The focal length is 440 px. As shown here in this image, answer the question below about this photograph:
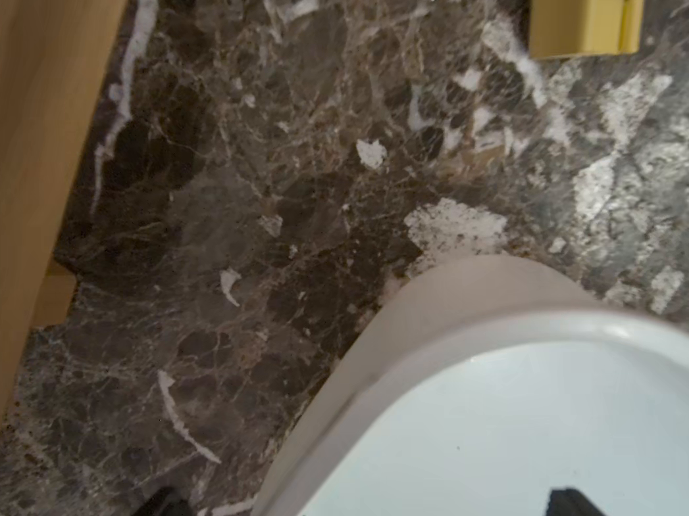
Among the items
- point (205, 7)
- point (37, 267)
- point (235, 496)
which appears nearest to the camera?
point (37, 267)

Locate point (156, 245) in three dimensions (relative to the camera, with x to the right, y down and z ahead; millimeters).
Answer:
(-61, -4, 147)

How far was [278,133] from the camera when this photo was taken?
0.132 m

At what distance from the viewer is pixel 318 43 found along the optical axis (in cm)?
12.4

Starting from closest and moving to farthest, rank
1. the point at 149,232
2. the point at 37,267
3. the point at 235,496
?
the point at 37,267 < the point at 149,232 < the point at 235,496

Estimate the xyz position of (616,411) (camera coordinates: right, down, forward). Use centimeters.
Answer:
(9.9, 5.2, 15.5)

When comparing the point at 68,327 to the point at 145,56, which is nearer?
the point at 145,56

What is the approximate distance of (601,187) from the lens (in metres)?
0.131

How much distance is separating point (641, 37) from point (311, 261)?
11.2cm

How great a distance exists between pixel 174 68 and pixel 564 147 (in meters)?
0.115

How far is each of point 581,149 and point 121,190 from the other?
14.0 cm

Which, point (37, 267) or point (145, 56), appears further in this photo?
point (145, 56)

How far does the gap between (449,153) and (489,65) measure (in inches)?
0.98

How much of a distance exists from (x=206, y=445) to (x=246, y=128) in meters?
0.112

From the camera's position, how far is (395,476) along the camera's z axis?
0.170 metres

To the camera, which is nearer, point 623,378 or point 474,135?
point 474,135

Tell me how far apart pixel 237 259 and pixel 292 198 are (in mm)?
27

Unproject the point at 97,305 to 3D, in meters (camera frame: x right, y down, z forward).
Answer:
(-0.084, 0.015, 0.155)

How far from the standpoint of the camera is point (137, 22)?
0.413 feet

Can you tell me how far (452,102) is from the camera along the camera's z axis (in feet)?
0.414

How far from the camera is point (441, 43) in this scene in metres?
0.122

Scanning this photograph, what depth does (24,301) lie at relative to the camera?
103 mm

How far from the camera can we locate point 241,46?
0.126 meters
